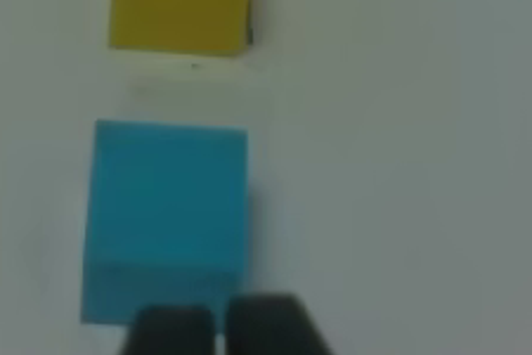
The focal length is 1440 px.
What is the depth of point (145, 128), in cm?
37.0
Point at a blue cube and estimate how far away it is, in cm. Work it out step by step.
Location: (166, 221)
Edges: (89, 222), (247, 225)
Span in the image = √((247 − 89)² + (225 − 222)²) = 158 px
True span ≈ 3.9 cm
Distance from the camera = focal length × true span ÷ span in the image = 1440 × 3.9 ÷ 158 = 35.5 cm
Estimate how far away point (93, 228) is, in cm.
35.3
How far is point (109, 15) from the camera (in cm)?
44.2
